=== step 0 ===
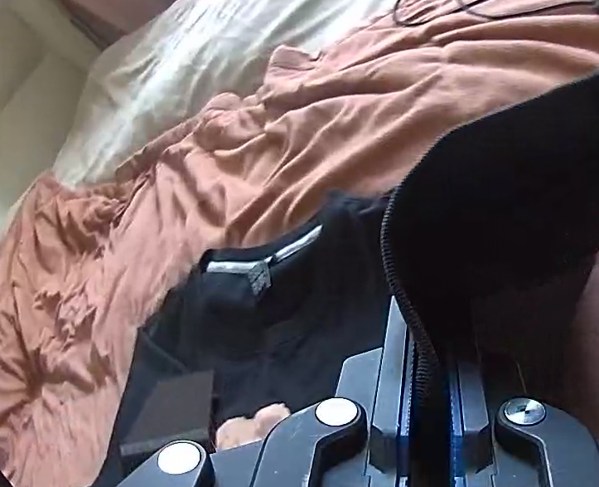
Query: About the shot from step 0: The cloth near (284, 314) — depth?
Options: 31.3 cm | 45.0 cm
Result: 31.3 cm
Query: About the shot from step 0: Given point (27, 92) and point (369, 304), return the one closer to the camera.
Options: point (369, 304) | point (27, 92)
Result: point (369, 304)
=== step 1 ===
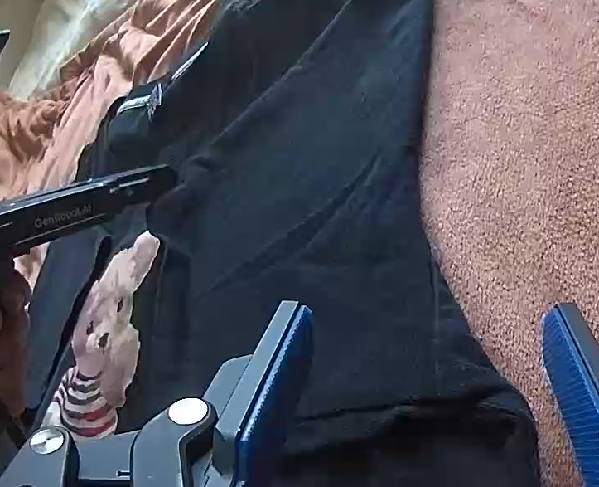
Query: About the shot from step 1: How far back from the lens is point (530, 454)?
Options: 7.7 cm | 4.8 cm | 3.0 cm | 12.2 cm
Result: 12.2 cm
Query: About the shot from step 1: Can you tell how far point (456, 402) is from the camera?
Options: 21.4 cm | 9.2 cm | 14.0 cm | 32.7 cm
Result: 14.0 cm
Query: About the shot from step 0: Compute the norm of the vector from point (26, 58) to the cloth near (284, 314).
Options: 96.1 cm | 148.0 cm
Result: 148.0 cm
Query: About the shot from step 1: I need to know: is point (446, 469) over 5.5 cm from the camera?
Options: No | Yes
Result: Yes
